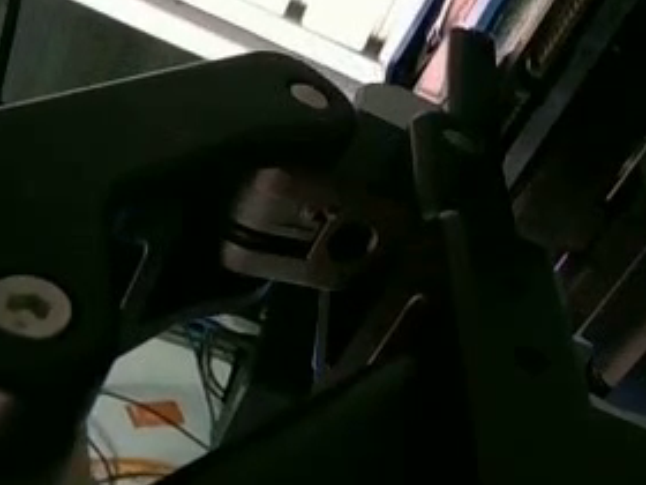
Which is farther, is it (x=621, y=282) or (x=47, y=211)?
(x=621, y=282)

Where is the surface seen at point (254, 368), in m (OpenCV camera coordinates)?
(-0.085, 0.165, 1.248)

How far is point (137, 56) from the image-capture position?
4.482 ft

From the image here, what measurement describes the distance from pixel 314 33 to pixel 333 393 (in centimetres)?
36.5

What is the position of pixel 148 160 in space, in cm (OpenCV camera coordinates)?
(-1.7, -0.8, 9.4)

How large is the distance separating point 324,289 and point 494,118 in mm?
34

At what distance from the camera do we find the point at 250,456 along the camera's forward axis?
75mm

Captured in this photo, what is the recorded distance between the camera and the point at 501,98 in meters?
0.130

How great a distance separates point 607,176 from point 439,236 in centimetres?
4.4

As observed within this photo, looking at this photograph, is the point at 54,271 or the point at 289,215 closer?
the point at 54,271

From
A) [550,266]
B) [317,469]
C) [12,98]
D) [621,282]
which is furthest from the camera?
[12,98]

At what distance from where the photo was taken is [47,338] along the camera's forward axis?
7.3cm

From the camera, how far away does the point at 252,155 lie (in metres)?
0.102

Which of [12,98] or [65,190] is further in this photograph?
[12,98]

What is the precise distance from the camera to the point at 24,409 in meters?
0.071

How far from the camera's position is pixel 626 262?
128 mm

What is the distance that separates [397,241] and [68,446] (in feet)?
0.162

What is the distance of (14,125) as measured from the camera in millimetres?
91

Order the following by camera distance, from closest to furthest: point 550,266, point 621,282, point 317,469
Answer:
1. point 317,469
2. point 550,266
3. point 621,282

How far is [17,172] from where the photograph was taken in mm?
87

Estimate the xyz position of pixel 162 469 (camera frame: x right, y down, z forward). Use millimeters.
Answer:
(-267, 388, 1649)

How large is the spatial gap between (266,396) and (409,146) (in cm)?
116.9
